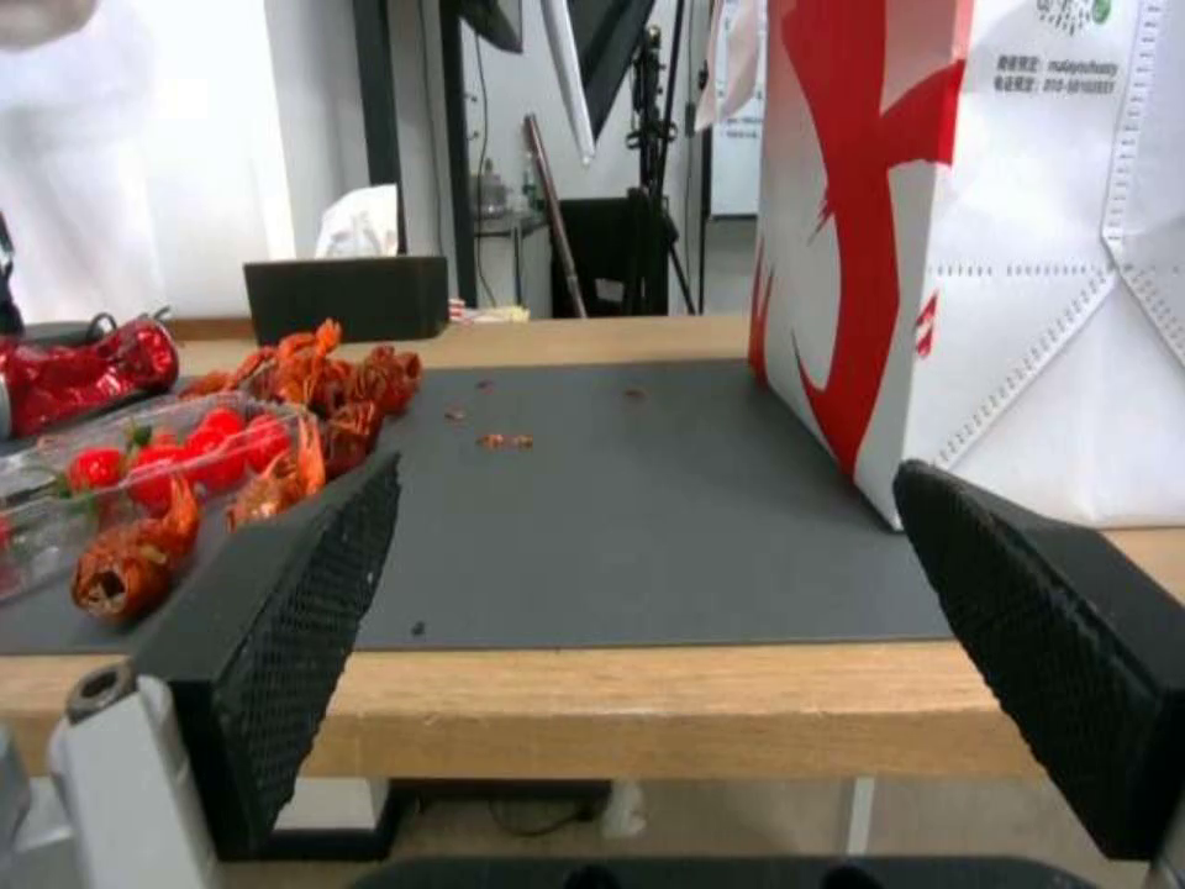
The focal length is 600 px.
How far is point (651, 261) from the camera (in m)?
2.34
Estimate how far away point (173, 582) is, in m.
0.28
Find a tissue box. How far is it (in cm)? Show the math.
Pixel: (384, 298)
Edges: (249, 303), (447, 296)
Span in pixels = sqrt((447 - 249)^2 + (303 - 296)^2) = 198 px
Actual span: about 24.1 cm
Distance = focal length * actual span / span in pixels = 600 * 24.1 / 198 = 73.0 cm
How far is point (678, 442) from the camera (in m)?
0.41
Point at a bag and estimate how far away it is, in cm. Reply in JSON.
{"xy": [969, 282], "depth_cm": 26.6}
